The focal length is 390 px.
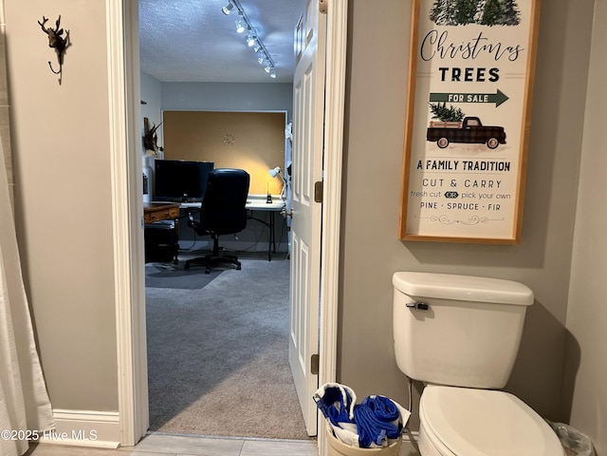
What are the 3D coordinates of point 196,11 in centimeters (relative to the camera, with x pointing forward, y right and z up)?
(304, -83, 168)

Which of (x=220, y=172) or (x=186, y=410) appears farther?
(x=220, y=172)

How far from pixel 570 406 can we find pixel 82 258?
197cm

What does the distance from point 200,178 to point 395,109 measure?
407 centimetres

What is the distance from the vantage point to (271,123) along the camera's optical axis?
5539mm

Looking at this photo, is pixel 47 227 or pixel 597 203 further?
pixel 47 227

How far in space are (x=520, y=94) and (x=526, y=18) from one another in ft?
0.84

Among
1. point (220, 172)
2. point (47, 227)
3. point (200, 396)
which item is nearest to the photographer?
point (47, 227)

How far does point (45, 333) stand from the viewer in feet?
5.37

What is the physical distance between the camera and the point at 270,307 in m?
3.36

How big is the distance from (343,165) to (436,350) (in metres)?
0.73

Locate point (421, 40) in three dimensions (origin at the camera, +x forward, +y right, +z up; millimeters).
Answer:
(1393, 420, 666)

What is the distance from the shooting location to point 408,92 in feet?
4.63

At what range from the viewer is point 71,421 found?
5.41 feet

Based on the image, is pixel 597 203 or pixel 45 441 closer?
pixel 597 203

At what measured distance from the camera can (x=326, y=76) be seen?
1.45 m

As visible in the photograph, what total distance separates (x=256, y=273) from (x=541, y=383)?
3.29 meters

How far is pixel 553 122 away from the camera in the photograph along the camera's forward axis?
1.42 m

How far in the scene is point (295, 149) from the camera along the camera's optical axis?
211 cm

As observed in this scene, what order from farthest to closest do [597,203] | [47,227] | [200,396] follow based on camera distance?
[200,396], [47,227], [597,203]

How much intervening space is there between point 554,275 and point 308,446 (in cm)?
119

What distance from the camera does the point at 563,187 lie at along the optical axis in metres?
1.44

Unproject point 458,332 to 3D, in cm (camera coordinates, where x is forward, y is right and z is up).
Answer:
(134, 53, -36)
